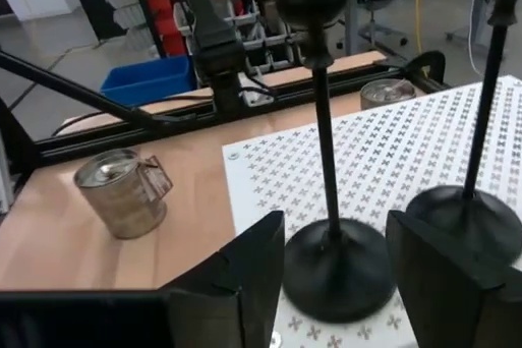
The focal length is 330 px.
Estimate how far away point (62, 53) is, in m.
3.69
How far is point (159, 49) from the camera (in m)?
2.46
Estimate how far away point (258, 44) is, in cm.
211.2
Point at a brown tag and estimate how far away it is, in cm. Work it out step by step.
Pixel: (156, 178)
Endpoints: (143, 160), (165, 194)
Apparent span = √((165 − 143)² + (194 − 160)²) = 40 px
Real span ≈ 5.3 cm
Distance from the camera = focal length × real span / apparent span = 330 × 5.3 / 40 = 43.7 cm
